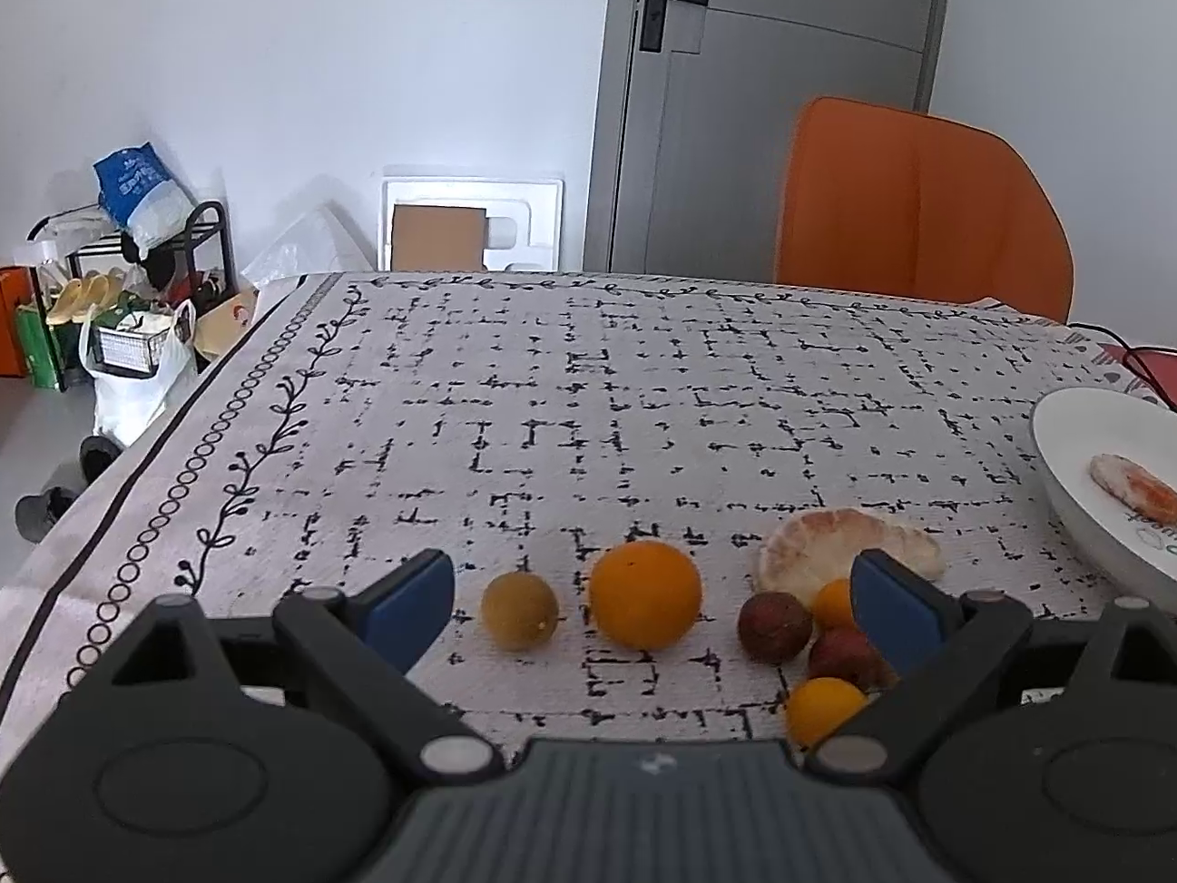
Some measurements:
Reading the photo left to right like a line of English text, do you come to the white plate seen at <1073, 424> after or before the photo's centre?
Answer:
After
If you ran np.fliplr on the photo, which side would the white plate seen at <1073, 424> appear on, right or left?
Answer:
Left
